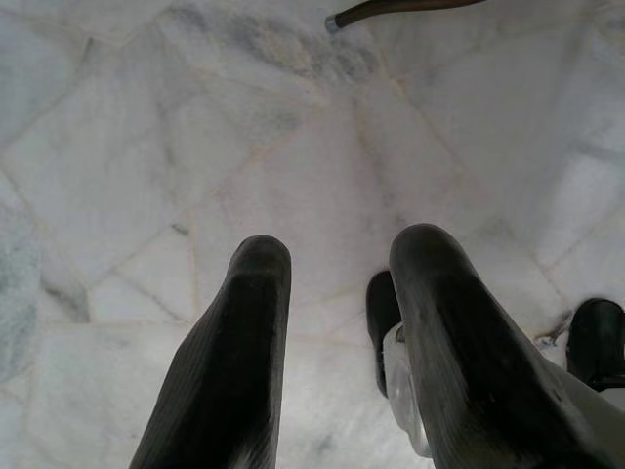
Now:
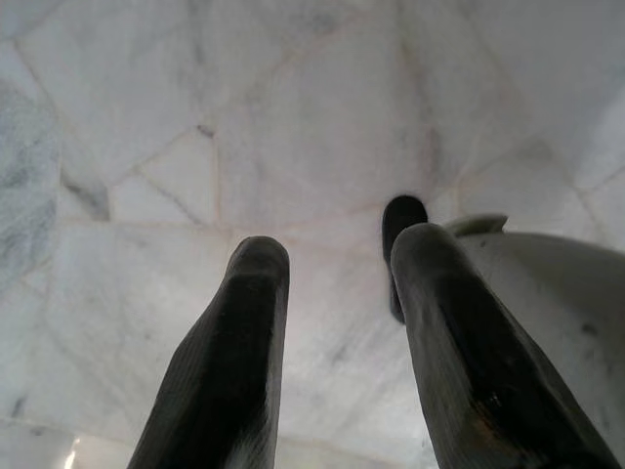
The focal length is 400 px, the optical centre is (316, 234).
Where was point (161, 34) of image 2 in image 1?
[133, 140]
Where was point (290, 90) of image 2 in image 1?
[258, 185]
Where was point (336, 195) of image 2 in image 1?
[310, 284]
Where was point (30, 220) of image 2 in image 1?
[11, 326]
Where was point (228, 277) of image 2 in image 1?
on the gripper
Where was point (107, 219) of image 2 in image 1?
[88, 321]
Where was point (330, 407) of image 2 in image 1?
out of view
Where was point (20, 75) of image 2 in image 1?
out of view
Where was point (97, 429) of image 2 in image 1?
out of view
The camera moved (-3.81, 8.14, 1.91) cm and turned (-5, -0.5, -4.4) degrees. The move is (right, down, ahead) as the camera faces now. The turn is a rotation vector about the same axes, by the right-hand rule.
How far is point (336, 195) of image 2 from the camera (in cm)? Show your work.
Match in image 1: (310, 284)
Lens distortion: small
With the camera's turn undone = (310, 284) rotated by (5, 0.5, 4.4) degrees = (311, 248)
Parallax in y = 248 - 195 = 53 px
Pixels from centre = 248 - 234 = 14 px
Depth = (focal length * move down - pixels from centre * move ahead) / parallax = (400 * 8.14 - 14 * 1.91) / 53 = (3256 - 26.74) / 53 = 3229.26 / 53 = 60.9 cm
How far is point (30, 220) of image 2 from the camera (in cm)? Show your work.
Match in image 1: (11, 326)
Lens distortion: small
With the camera's turn undone = (11, 326) rotated by (5, 0.5, 4.4) degrees = (16, 267)
Parallax in y = 267 - 220 = 47 px
Pixels from centre = 267 - 234 = 33 px
Depth = (focal length * move down - pixels from centre * move ahead) / parallax = (400 * 8.14 - 33 * 1.91) / 47 = (3256 - 63.03) / 47 = 3192.97 / 47 = 67.9 cm
